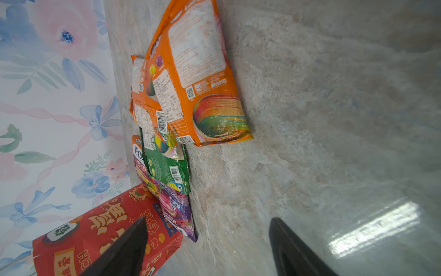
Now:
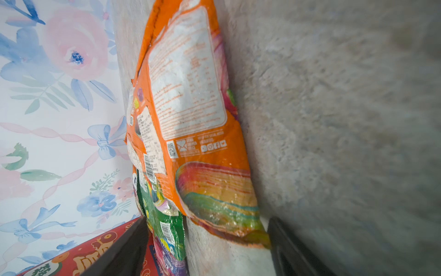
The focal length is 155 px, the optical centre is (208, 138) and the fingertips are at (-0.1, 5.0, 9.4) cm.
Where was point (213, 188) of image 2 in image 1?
[219, 109]
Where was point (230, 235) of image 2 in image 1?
[230, 139]
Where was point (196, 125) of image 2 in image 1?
[208, 71]
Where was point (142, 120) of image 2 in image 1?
[159, 82]
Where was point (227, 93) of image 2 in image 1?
[224, 51]
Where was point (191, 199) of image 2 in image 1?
[205, 122]
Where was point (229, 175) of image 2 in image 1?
[228, 99]
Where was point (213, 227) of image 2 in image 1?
[219, 139]
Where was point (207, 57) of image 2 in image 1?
[213, 30]
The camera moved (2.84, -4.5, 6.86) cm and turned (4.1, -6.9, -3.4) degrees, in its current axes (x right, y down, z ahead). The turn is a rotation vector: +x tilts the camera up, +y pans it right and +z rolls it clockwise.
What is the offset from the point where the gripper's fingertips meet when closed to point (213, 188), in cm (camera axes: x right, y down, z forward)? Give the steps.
Match in image 1: (219, 109)
Lens distortion: small, but non-square pixels can throw off triangulation
Depth by eye ≈ 9.7 cm
Right of the camera ≈ 0.3 cm
Down from the camera ≈ 2.9 cm
From the fingertips = (right, down, depth) - fingertips = (0.3, 2.9, 9.7) - (-0.1, 5.0, 9.4) = (0.4, -2.1, 0.3) cm
Between the fingers? maybe
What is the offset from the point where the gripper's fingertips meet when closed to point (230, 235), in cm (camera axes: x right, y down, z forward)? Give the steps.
Match in image 1: (230, 139)
Lens distortion: small
With the camera's turn undone = (230, 139) rotated by (-4.1, 6.9, 3.4) degrees = (249, 152)
Disparity in y = 152 - 235 = -83 px
Pixels from centre = 152 - 138 = 14 px
Depth = (focal length * move down - pixels from centre * move ahead) / disparity = (155 * (-4.5) - 14 * 6.86) / (-83) = (-697.5 - 96.04) / (-83) = -793.54 / (-83) = 9.6 cm
Right of the camera ≈ 1.4 cm
Down from the camera ≈ 5.6 cm
From the fingertips = (right, down, depth) - fingertips = (1.4, 5.6, 9.6) - (-0.1, 5.0, 9.4) = (1.5, 0.6, 0.2) cm
Between the fingers? yes
